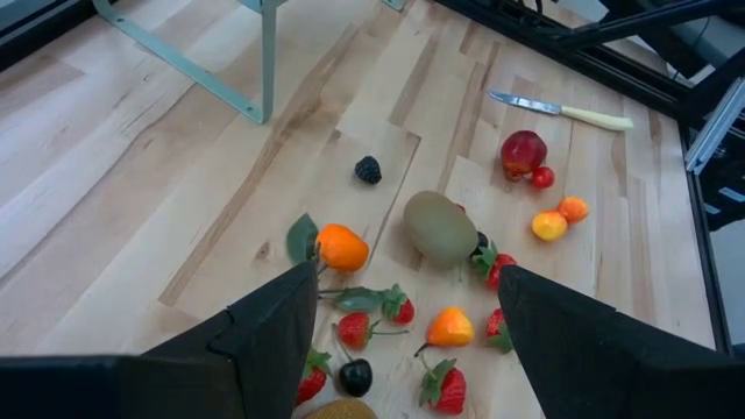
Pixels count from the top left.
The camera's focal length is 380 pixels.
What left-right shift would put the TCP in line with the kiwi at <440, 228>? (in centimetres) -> 4.4 centimeters right
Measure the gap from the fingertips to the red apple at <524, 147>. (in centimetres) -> About 34.1 centimeters
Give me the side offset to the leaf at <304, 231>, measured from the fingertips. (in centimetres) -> 7.2 centimeters left
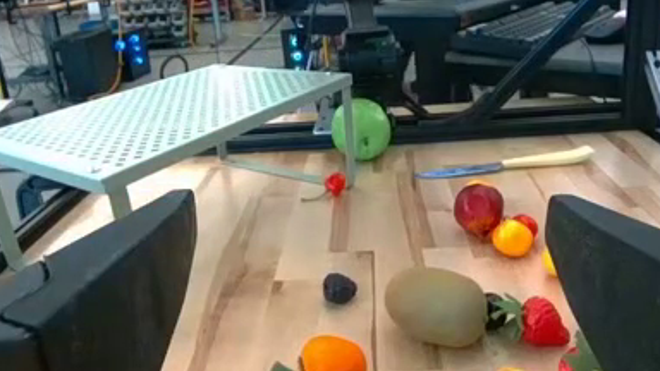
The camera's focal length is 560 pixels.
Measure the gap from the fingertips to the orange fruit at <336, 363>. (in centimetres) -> About 26.9 centimeters
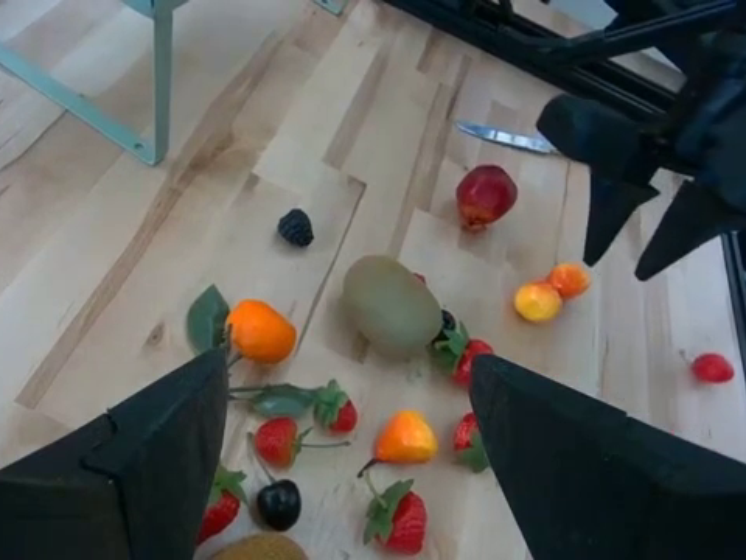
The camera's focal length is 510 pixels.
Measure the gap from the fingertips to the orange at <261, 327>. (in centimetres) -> About 18.1 centimeters
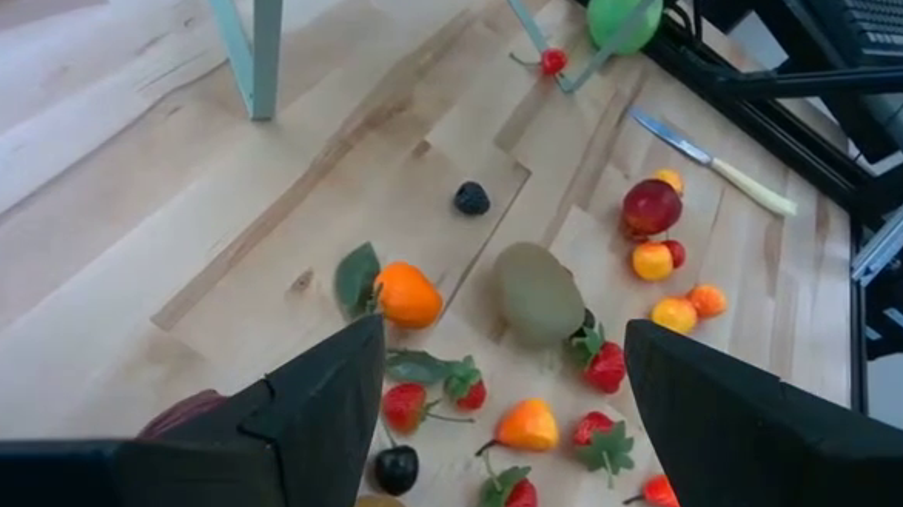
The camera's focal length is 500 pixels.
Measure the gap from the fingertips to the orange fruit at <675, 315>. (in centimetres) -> About 31.5 centimeters
